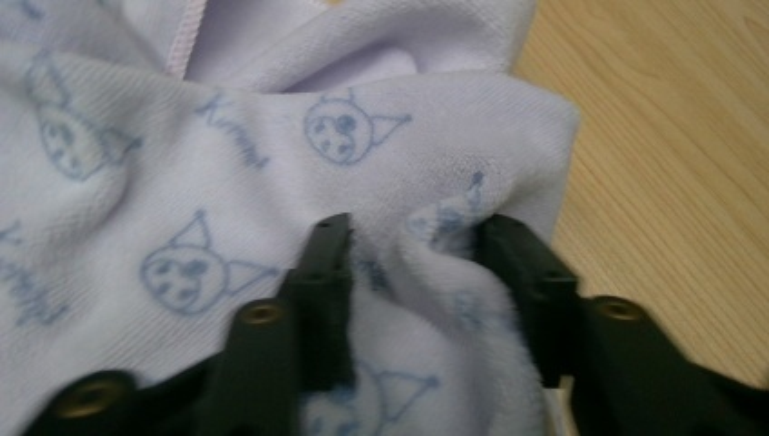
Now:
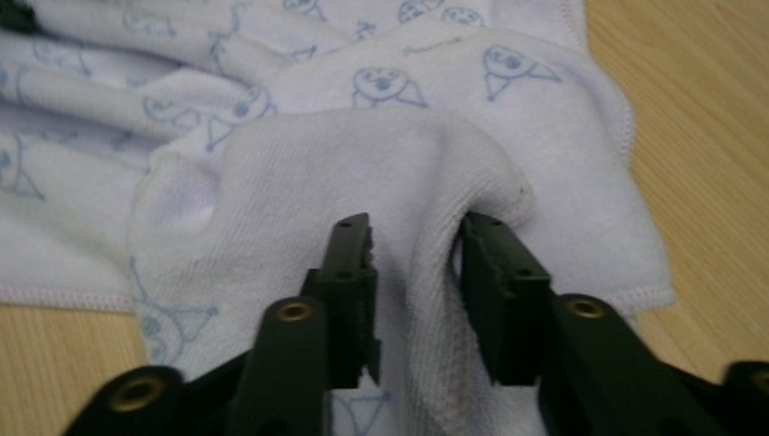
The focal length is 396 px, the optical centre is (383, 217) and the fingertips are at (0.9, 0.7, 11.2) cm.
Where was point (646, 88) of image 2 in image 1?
[643, 135]
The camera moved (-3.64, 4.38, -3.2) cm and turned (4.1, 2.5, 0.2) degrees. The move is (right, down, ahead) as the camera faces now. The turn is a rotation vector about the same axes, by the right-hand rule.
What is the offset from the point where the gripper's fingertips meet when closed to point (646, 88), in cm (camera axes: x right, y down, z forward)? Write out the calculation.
In image 1: (643, 135)
Lens distortion: small
With the camera's turn undone = (643, 135) rotated by (-4.1, -2.5, -0.2) degrees = (616, 165)
Parallax in y = 165 - 88 = 77 px
Pixels from centre = 165 - 217 = -52 px
Depth = (focal length * move down - pixels from centre * move ahead) / parallax = (396 * 4.38 - (-52) * (-3.2)) / 77 = (1734.48 - 166.4) / 77 = 1568.08 / 77 = 20.4 cm
Right of the camera = (x - centre x) * depth / focal length = (646 - 383) * 20.4 / 396 = 13.5 cm
Down from the camera = (y - centre y) * depth / focal length = (88 - 217) * 20.4 / 396 = -6.6 cm
Offset = (right, down, depth) - fingertips = (13.5, -6.6, 20.4) - (0.9, 0.7, 11.2) = (12.6, -7.3, 9.2) cm
Between the fingers? no
